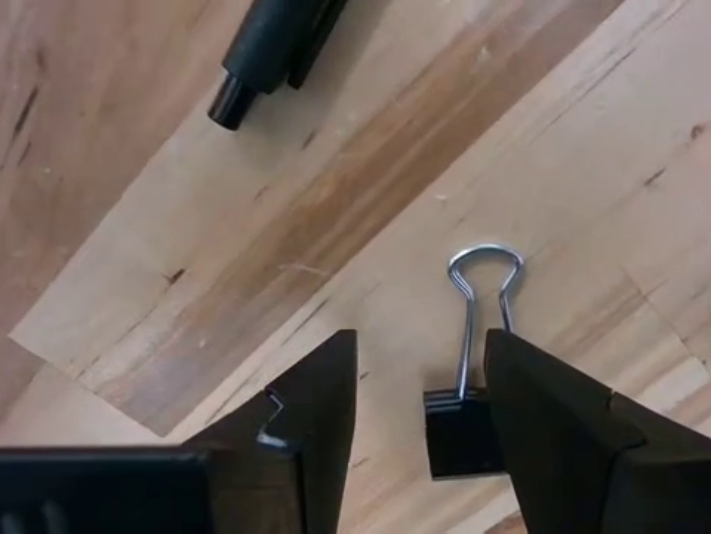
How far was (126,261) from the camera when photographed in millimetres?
111

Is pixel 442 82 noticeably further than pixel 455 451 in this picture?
No

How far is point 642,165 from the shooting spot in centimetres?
9.7

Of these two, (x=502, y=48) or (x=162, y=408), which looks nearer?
(x=502, y=48)

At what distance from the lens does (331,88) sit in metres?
0.094

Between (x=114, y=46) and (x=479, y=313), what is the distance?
0.093 meters

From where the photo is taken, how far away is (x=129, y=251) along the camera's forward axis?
0.110 m

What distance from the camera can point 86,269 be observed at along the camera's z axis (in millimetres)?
112

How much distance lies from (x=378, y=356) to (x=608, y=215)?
0.062 meters

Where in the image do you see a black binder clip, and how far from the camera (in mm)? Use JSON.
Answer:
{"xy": [462, 423], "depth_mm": 114}

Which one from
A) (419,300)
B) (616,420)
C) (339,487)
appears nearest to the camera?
(616,420)

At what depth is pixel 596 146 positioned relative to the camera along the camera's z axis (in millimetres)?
96

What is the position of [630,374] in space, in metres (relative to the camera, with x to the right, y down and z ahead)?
(0.070, 0.027, 0.117)

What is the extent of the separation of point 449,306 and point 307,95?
0.183ft

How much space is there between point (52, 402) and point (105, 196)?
6.0cm

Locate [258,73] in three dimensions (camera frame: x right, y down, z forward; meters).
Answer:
(-0.017, -0.034, 0.086)

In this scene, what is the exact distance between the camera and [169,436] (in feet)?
0.428

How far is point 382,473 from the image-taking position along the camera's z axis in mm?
133
